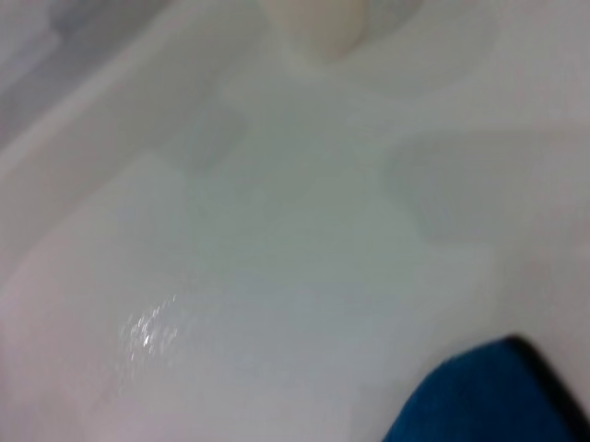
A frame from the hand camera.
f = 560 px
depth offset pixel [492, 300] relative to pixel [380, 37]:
-97 mm
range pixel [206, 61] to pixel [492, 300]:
246 mm
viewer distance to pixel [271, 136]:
324 mm
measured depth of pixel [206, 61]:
378 mm
